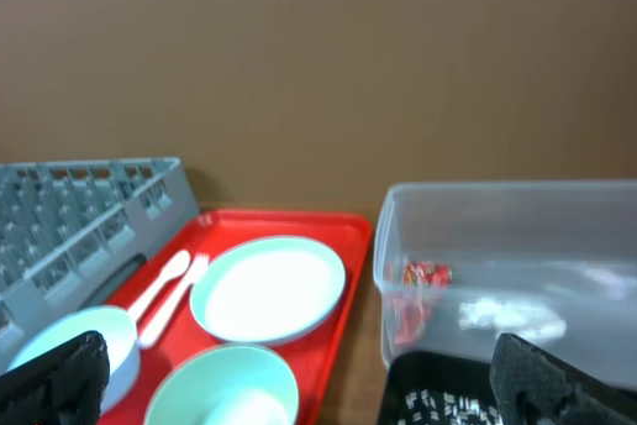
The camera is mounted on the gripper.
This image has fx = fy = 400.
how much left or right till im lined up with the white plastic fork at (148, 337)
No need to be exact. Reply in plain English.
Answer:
The lateral move that lines the hand up with the white plastic fork at (148, 337) is 170 mm left.
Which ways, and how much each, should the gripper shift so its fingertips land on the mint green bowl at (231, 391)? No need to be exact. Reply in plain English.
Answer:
My fingers reach the mint green bowl once I move 64 mm left, 234 mm down and 189 mm forward.
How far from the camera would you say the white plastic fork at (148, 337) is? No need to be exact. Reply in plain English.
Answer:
The camera sees the white plastic fork at (148, 337) at a depth of 443 mm.
